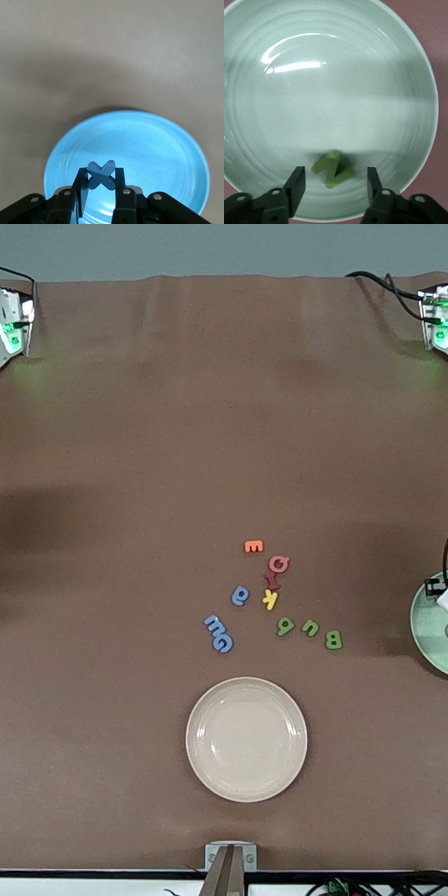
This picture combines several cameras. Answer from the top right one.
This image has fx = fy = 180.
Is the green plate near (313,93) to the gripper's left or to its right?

left

